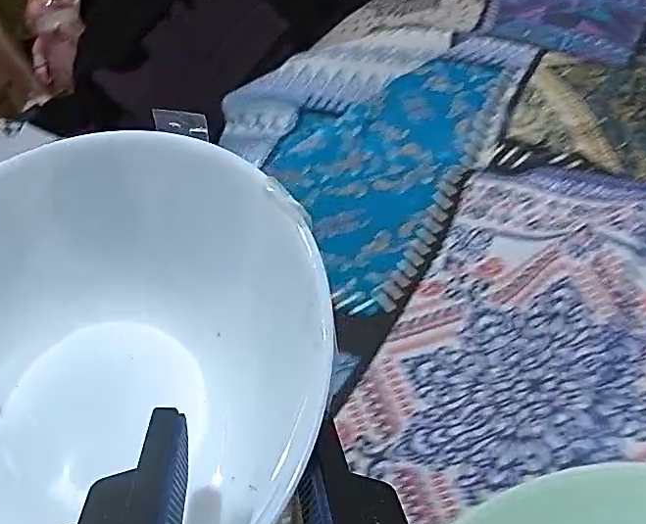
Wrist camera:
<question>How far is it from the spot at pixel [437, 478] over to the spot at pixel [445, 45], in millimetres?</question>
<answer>About 419 mm</answer>
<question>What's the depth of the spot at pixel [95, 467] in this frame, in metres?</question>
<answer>About 0.140 m</answer>
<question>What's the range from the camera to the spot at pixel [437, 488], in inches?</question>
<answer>About 9.6 in</answer>
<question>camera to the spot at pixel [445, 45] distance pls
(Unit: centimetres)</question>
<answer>About 53.9 cm</answer>
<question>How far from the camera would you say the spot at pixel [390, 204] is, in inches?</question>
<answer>About 15.6 in</answer>
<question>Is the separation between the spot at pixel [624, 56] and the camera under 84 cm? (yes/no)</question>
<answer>Yes</answer>
